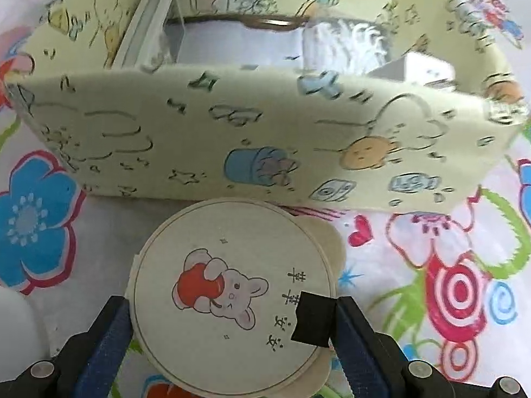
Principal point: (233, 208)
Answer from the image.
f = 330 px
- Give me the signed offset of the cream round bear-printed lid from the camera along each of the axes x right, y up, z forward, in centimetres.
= (-0.5, -2.3, 11.4)
